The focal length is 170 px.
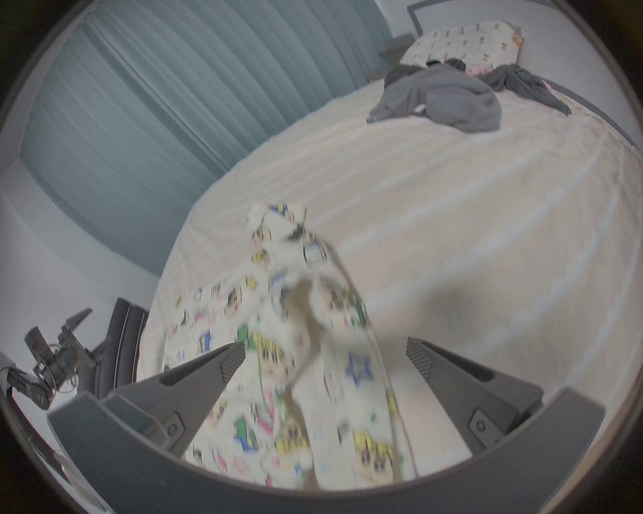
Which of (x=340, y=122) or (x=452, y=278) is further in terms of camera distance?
(x=340, y=122)

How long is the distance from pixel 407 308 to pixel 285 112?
1409 mm

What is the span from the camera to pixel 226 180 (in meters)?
0.824

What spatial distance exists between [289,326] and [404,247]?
5.51 inches

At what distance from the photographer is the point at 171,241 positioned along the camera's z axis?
4.710 feet

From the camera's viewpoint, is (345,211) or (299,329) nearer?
(299,329)

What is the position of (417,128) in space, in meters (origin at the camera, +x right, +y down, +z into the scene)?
(0.194, -0.259, 0.268)

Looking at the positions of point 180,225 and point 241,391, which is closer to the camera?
point 241,391

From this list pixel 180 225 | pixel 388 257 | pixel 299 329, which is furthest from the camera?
pixel 180 225

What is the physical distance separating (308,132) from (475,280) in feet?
2.228

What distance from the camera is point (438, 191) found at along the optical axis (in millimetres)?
184

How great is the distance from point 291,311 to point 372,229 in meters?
0.136

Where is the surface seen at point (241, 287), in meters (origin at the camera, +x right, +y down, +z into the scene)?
(-0.131, 0.050, 0.270)

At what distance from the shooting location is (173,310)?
0.380 meters

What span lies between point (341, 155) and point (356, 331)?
34.2cm

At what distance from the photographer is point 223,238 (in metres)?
0.416

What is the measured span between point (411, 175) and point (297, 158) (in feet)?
1.128

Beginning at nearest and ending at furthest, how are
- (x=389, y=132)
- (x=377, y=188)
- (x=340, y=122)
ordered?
(x=377, y=188) < (x=389, y=132) < (x=340, y=122)

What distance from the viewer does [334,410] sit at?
0.121m

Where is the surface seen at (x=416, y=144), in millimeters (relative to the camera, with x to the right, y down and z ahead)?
(168, -198, 247)

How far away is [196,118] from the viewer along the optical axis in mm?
817

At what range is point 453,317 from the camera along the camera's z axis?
0.121m

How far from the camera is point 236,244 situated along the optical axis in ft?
1.183
